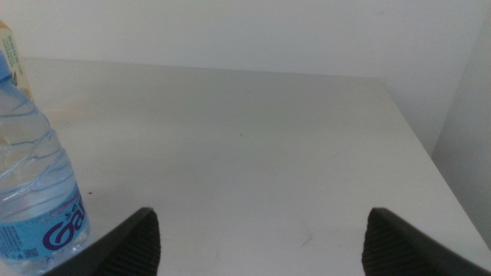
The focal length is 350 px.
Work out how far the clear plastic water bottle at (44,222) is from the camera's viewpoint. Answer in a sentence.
The clear plastic water bottle at (44,222) lies at roughly 230 mm from the camera.
